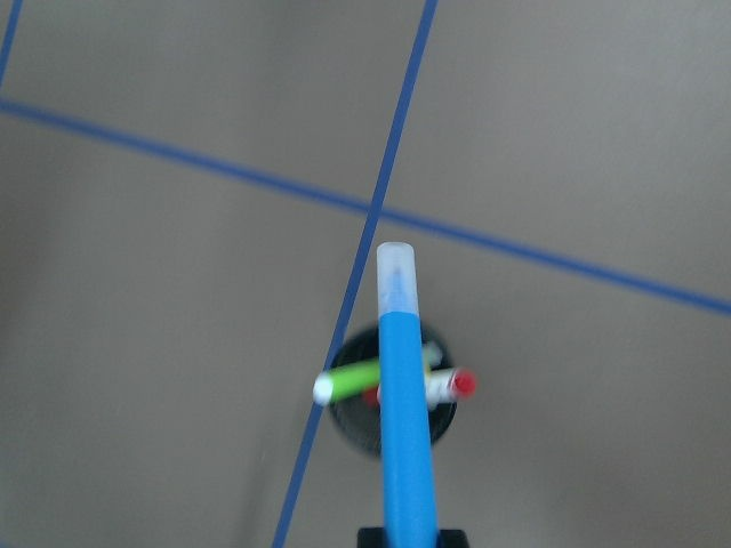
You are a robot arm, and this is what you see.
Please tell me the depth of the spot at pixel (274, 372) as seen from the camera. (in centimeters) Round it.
47
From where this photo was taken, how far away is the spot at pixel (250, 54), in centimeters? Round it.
48
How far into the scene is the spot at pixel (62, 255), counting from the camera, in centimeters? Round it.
50
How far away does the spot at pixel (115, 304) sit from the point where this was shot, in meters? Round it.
0.49
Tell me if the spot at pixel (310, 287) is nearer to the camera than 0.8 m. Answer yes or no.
yes
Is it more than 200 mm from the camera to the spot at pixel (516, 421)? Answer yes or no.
yes
